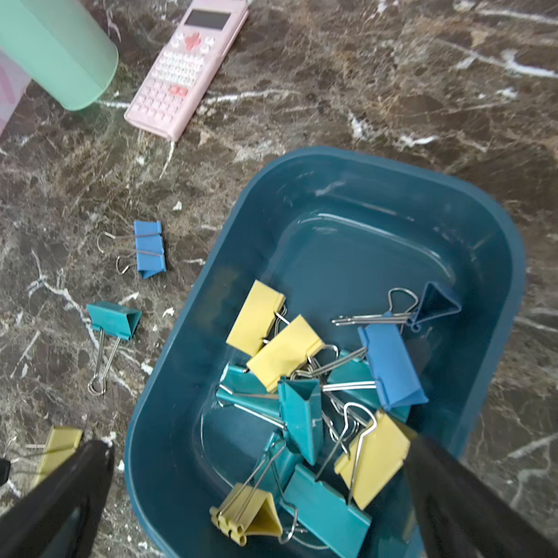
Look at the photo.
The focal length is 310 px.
If the gripper were moved 20 centimeters forward, would its fingertips pass beyond the pink calculator @ (188,63)?
Answer: no
To reach the teal clip @ (333,520), does the blue clip @ (147,231) need to go left or right, judging by the image?
Answer: right
How far should the blue clip @ (147,231) move left/right, up/down and forward/back, in the camera's frame, to reach where the pink calculator @ (188,63) is? (in centimeters)
Answer: 3.2 to the right, then 17.8 up, then 3.6 forward
With respect to the image's vertical axis, is the teal clip @ (333,520) displaced down or up from the blue clip @ (147,231)?
Answer: down
Which way must the yellow clip @ (265,301) move to reach the blue clip @ (147,231), left or right?
Answer: left
Would a robot that picked up the blue clip @ (147,231) and carried it to the teal clip @ (333,520) need to move it farther from the camera or closer to the camera?
Answer: closer
